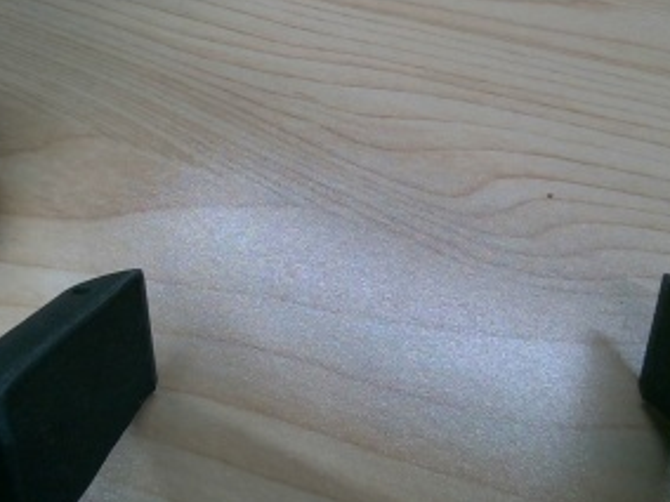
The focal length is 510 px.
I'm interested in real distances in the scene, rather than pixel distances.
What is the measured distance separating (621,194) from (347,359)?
9.3cm

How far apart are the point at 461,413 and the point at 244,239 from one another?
71 millimetres

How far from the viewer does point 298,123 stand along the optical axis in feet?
0.52

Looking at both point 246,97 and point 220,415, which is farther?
point 246,97

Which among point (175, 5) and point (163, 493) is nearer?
point (163, 493)

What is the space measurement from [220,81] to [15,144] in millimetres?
65

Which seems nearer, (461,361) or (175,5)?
(461,361)

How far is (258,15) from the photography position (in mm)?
183

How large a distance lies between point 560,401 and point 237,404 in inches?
2.99

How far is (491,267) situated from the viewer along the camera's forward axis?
0.14m

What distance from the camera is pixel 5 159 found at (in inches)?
6.04

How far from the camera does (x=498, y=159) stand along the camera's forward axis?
0.15 metres

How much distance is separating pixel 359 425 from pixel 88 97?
0.13 m

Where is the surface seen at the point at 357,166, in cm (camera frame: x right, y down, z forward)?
(0.7, -2.5, 15.2)

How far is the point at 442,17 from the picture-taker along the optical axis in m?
0.18

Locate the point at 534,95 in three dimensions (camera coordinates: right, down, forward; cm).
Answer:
(6.4, -5.0, 16.3)

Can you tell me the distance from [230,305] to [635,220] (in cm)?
11.4

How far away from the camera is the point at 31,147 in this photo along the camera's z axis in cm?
15.6

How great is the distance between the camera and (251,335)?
0.420ft

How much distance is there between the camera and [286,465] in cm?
11.4

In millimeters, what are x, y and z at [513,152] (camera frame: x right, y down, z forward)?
(54, -30, 153)
